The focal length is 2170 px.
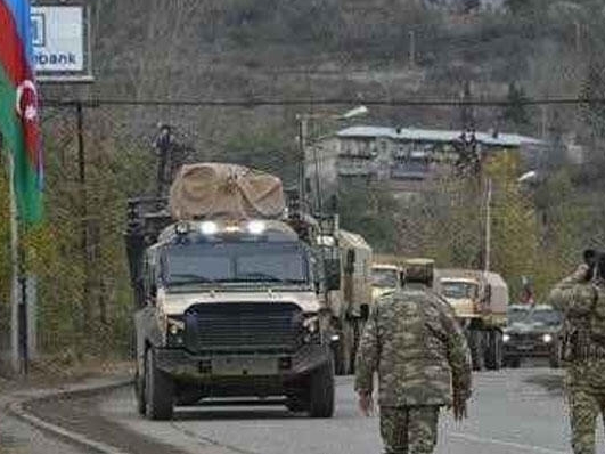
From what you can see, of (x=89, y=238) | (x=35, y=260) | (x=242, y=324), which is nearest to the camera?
(x=242, y=324)

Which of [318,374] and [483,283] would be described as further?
[483,283]

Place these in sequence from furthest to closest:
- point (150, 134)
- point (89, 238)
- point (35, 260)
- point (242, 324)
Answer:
point (150, 134), point (89, 238), point (35, 260), point (242, 324)

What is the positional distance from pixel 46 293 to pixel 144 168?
847 cm

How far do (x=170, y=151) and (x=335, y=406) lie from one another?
95.5 feet

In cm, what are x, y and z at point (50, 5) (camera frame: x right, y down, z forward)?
(-648, -570, 5580)

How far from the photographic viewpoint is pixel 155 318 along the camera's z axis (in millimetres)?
29243

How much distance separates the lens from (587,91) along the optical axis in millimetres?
68728

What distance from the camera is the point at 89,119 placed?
60662mm

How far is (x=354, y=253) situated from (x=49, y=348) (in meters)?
9.41

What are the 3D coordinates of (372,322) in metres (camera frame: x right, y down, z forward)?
(0.46, 0.64, 14.49)

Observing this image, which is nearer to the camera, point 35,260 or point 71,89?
point 35,260

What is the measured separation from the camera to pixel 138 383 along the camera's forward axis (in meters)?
31.6

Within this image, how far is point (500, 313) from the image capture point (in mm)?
63619

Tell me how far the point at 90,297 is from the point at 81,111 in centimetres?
560

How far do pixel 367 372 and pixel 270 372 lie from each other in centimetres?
1422

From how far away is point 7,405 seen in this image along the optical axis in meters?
32.9

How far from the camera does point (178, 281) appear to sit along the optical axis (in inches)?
1159

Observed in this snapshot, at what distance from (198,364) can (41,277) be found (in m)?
23.0

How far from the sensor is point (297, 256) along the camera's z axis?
29.9 metres

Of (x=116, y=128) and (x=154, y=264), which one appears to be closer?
(x=154, y=264)

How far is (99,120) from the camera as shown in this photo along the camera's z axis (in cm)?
6110

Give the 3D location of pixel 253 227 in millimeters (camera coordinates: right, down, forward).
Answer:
(-683, 8, 30219)
